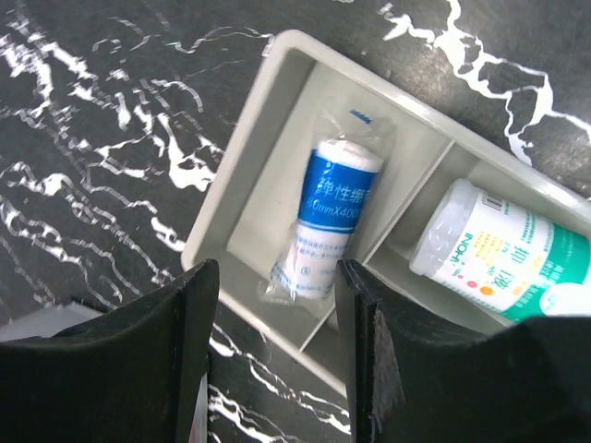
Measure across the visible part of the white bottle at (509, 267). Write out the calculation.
Actual size: about 4.3 cm
Edge pixels: (489, 310), (535, 213)
Apparent size = sqrt((535 - 489)^2 + (310 - 213)^2) = 107 px
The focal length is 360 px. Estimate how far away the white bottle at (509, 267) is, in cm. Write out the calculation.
Distance from the camera = focal length * actual size / apparent size = 360 * 4.3 / 107 = 14.5 cm
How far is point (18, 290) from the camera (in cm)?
35.5
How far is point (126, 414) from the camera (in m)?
0.066
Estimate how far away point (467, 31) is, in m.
0.158
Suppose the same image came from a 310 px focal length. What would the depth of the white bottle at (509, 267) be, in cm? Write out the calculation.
Distance from the camera = focal length * actual size / apparent size = 310 * 4.3 / 107 = 12.5 cm
